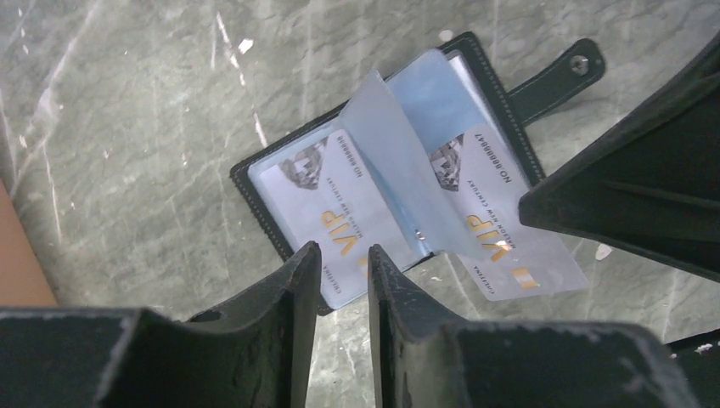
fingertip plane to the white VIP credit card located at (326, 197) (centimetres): 5
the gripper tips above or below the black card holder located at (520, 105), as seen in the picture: below
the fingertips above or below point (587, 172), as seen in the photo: below
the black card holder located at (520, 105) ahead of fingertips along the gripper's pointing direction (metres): 0.10
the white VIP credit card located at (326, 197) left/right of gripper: left
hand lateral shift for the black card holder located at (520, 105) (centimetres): 10 to the right
